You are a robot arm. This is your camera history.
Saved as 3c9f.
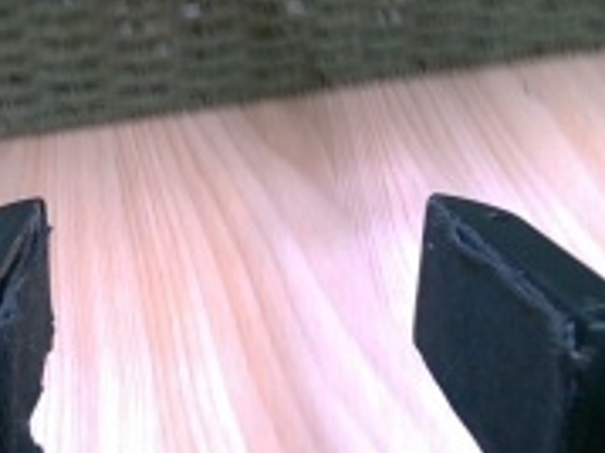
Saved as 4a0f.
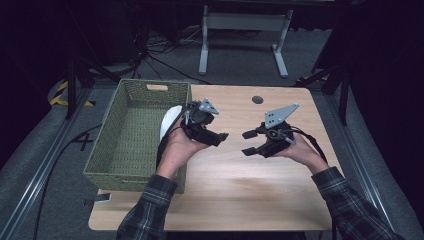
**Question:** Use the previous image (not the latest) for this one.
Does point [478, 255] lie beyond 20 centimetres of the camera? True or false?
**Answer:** False.

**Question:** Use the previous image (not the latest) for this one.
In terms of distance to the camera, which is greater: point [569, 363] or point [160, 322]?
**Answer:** point [160, 322]

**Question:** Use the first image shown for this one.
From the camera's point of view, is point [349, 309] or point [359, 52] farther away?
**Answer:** point [359, 52]

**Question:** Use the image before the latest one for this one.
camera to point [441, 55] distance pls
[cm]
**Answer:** 33.3

